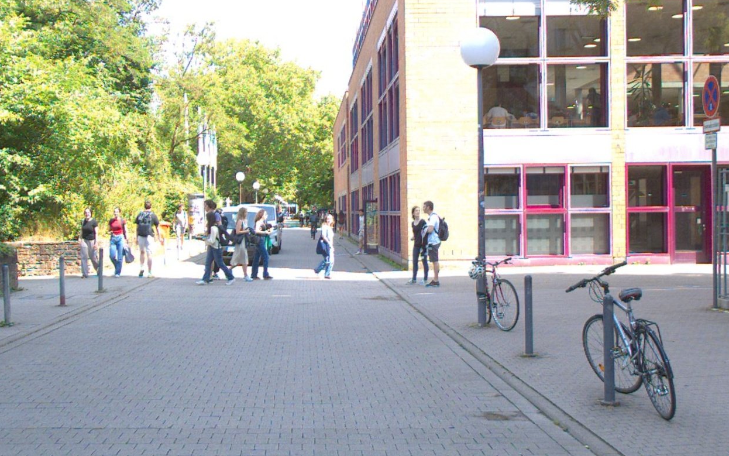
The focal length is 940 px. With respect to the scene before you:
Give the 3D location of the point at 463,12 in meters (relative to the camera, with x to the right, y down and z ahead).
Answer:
(2.76, -5.72, 26.34)

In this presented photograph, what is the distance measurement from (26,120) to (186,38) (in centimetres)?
3885

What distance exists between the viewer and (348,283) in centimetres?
2269

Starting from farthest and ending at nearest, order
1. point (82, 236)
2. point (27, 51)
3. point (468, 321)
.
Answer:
1. point (27, 51)
2. point (82, 236)
3. point (468, 321)

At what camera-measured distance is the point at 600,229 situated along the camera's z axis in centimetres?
2694

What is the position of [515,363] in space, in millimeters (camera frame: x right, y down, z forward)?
(1576, 1339, 9911)

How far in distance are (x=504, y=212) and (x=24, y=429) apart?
20724mm

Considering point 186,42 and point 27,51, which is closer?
point 27,51

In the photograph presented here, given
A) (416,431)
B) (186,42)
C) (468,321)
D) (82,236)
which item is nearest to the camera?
(416,431)

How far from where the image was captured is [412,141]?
26281 millimetres

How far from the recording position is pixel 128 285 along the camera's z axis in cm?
2088

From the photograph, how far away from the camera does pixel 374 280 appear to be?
76.8 feet

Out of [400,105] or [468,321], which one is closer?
[468,321]

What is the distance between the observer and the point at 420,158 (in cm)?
2632

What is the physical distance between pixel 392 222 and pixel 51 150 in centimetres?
1192

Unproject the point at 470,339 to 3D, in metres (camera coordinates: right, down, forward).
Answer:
(1.33, 1.34, 11.95)

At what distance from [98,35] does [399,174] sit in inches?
632

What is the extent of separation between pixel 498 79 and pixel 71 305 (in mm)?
23696

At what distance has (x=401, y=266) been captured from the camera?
27.6 metres

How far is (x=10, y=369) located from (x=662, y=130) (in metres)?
21.1

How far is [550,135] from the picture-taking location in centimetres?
2653

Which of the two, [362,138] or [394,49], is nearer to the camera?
[394,49]

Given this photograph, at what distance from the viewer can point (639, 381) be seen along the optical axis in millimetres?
7793
